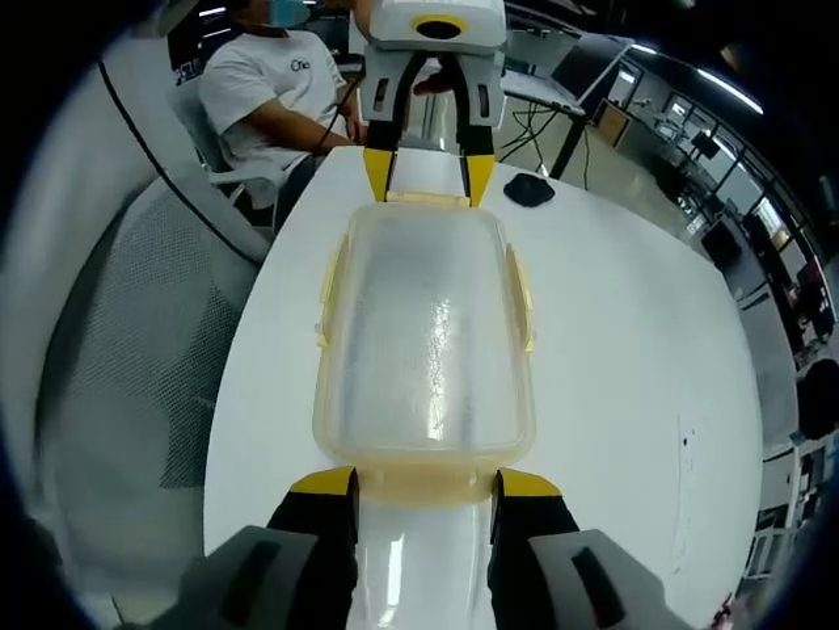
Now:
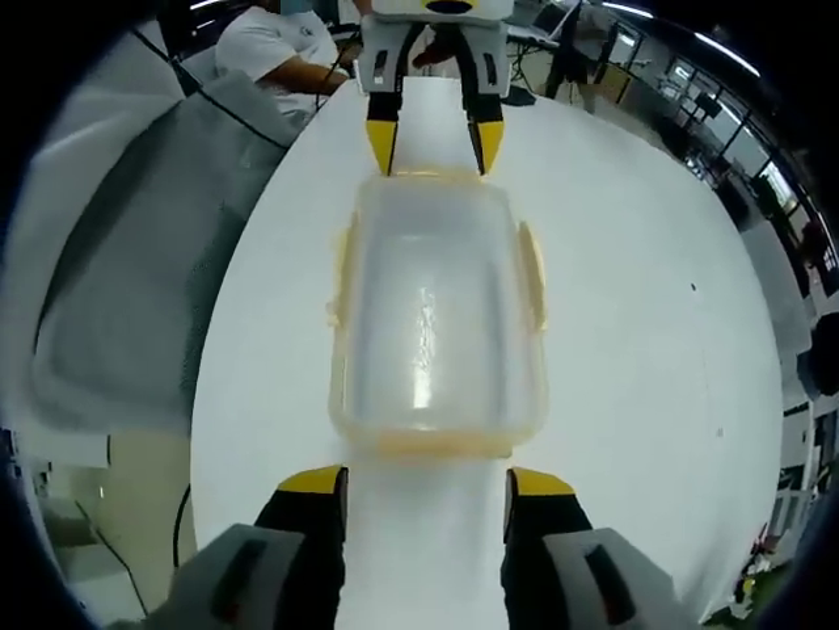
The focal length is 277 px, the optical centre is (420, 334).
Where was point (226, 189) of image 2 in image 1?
[185, 344]
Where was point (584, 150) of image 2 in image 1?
[602, 277]
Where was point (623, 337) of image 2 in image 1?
hidden
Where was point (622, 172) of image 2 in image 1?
[638, 302]
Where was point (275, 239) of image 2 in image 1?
[250, 442]
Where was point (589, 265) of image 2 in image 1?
[581, 471]
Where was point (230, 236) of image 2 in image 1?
[199, 401]
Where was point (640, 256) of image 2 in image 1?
[638, 433]
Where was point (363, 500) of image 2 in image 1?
out of view
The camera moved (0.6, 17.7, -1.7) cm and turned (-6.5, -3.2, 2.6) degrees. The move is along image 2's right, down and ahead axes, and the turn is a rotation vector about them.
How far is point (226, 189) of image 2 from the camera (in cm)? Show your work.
Same point in image 1: (185, 344)
Lens distortion: too large to triangulate
Depth by eye ≈ 24.7 cm
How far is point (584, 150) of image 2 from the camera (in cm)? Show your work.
Same point in image 1: (602, 277)
Lens distortion: too large to triangulate
Depth by eye ≈ 32.9 cm
